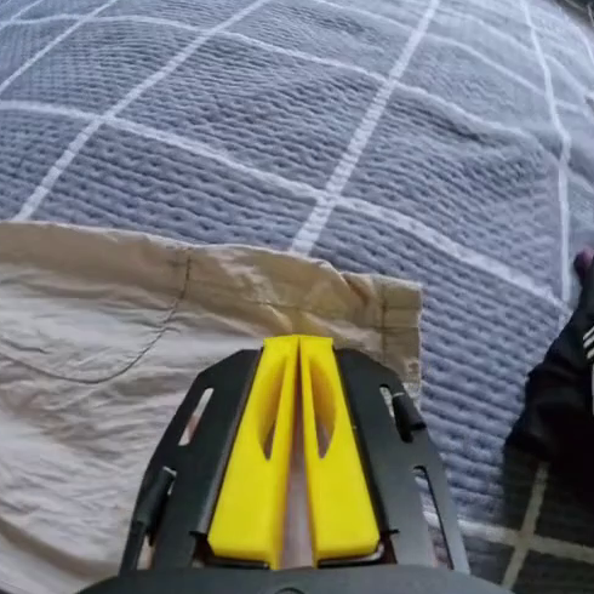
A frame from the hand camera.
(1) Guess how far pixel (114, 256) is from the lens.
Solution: approx. 17.4 cm
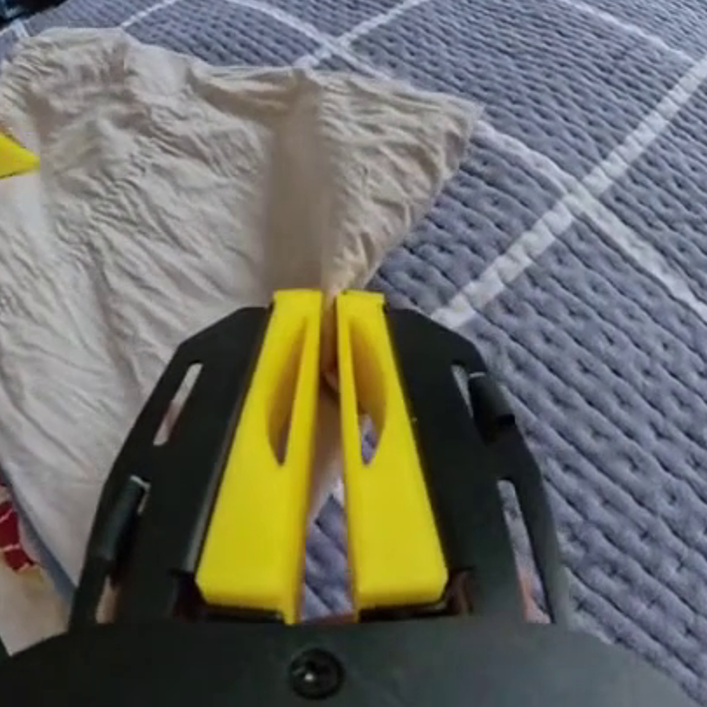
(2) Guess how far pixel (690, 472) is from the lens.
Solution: approx. 15.8 cm
